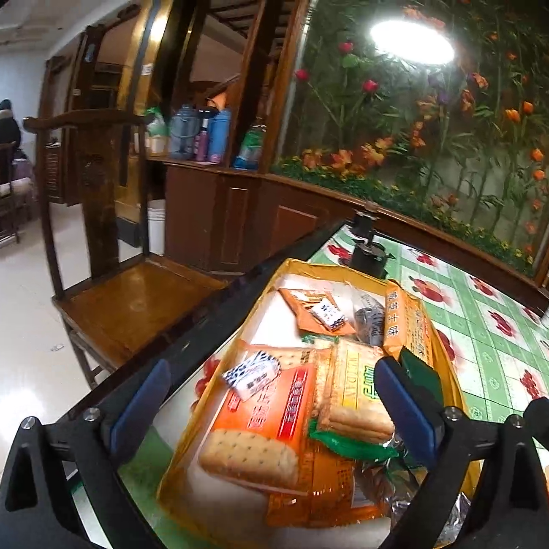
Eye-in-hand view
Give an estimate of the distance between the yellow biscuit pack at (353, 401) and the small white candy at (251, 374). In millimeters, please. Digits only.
67
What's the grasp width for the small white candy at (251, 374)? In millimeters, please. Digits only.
24
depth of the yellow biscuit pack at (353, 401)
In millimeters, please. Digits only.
147
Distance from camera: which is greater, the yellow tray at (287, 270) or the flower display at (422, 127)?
flower display
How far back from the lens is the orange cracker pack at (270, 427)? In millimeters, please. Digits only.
135
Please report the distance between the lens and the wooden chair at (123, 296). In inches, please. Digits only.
25.8
